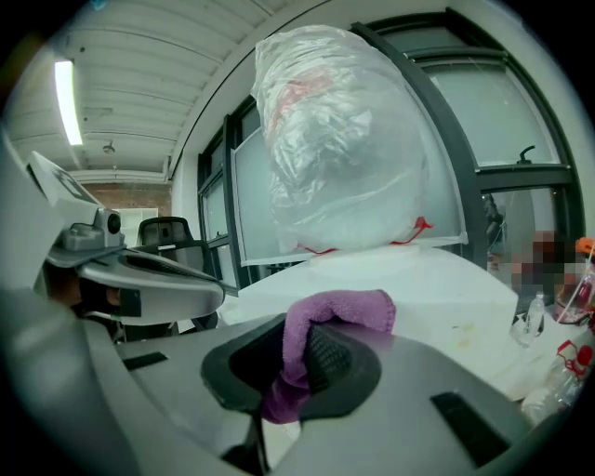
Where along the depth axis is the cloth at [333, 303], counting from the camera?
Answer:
Approx. 3.2 in.
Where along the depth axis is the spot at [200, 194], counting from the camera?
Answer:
Approx. 70.8 in.
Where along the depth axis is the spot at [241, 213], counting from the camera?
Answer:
Approx. 51.6 in.
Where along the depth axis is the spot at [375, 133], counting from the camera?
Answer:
Approx. 4.2 in.
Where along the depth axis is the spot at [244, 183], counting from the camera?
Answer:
Approx. 49.4 in.
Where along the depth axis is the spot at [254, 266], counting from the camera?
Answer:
Approx. 55.0 in.
